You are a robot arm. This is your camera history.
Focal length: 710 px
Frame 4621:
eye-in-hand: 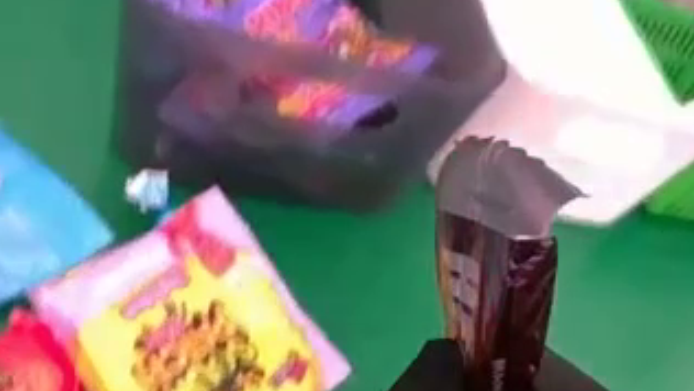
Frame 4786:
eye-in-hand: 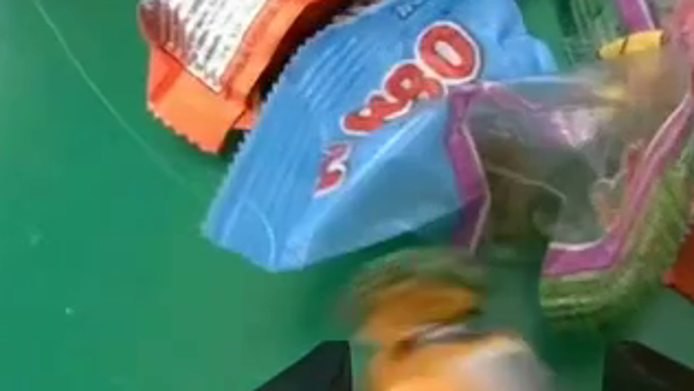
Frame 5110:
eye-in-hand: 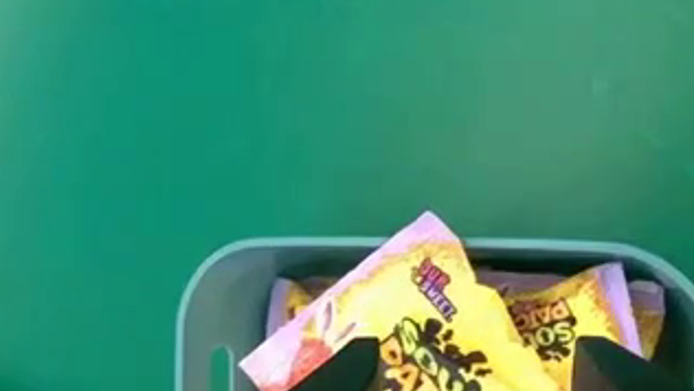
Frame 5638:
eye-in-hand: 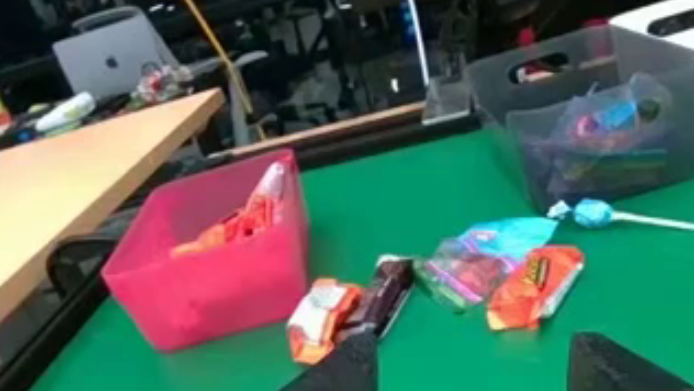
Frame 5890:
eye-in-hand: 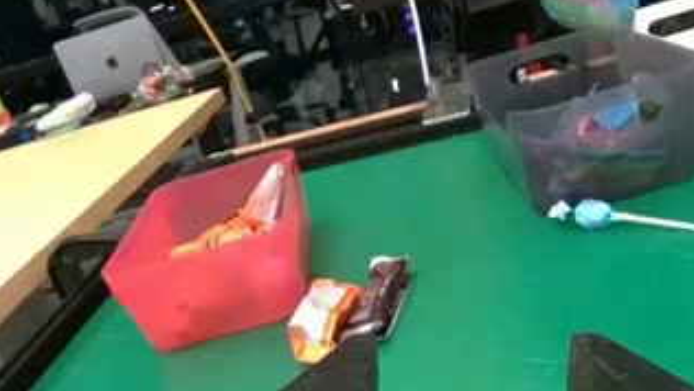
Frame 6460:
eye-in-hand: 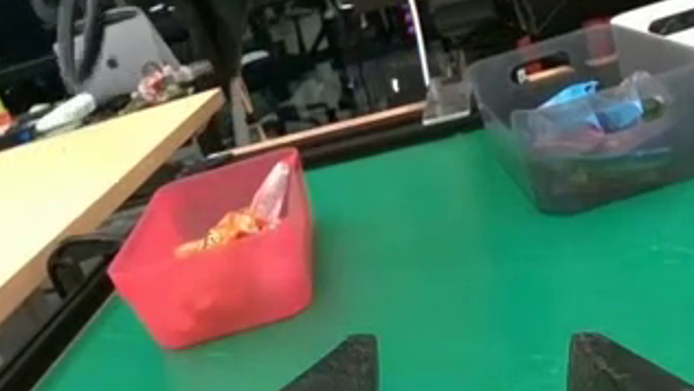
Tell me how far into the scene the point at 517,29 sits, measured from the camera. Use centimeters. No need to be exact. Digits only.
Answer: 70
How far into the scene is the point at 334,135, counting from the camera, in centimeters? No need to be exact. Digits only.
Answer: 82
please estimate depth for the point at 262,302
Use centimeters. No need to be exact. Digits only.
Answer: 47
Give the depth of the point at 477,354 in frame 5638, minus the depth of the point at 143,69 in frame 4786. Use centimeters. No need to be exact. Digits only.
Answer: 21
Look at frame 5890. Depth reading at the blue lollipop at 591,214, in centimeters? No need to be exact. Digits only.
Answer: 46
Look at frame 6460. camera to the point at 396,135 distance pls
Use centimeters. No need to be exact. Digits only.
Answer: 75
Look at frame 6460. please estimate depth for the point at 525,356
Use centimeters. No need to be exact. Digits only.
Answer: 36
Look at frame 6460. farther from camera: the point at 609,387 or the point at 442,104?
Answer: point at 442,104
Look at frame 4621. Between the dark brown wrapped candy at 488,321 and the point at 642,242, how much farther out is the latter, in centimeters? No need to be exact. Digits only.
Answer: 29
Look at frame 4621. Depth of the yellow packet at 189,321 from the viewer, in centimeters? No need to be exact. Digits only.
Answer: 23
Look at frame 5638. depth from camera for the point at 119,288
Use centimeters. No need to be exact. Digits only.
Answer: 46
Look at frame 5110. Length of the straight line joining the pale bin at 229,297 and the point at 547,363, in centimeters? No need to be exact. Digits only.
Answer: 10
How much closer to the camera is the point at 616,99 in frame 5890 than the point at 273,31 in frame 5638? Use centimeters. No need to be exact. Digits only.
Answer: 258
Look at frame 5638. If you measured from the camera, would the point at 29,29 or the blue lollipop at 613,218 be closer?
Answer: blue lollipop at 613,218
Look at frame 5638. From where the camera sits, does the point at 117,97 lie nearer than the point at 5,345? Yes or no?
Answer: no
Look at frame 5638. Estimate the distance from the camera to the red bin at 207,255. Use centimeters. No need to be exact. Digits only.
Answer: 45
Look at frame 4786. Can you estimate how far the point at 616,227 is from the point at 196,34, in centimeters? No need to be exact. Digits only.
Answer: 9
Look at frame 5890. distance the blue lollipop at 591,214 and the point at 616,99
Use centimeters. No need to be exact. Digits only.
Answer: 8
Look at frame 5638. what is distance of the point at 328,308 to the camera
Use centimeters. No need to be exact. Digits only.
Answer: 43
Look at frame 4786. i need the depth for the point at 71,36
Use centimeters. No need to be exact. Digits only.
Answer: 18
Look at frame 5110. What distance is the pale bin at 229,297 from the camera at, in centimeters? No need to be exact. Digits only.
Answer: 24
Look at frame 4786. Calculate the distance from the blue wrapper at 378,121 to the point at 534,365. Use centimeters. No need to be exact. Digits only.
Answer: 5
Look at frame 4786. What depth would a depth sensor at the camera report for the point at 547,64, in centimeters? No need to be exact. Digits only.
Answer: 12
